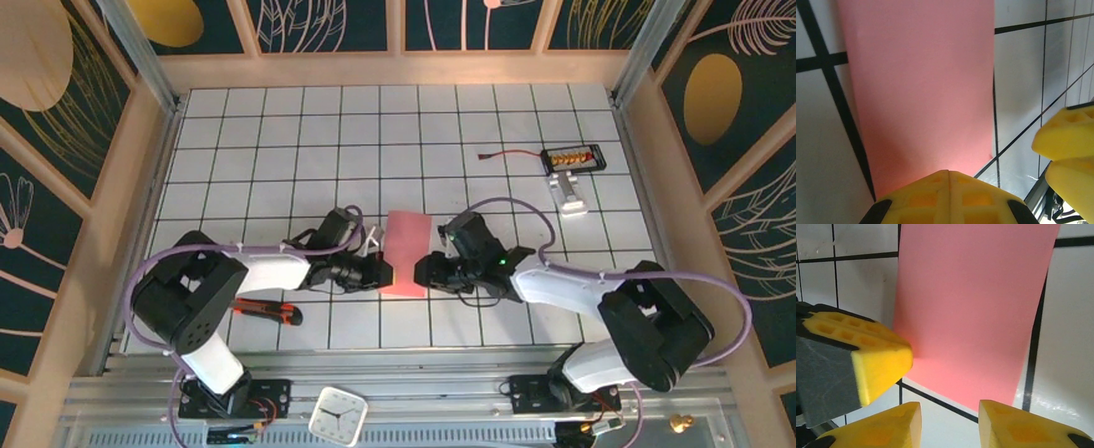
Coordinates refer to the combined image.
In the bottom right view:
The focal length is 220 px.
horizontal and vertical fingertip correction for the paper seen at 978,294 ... Right 0.7 inches, then up 1.4 inches
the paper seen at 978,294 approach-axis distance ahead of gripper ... 2.0 inches
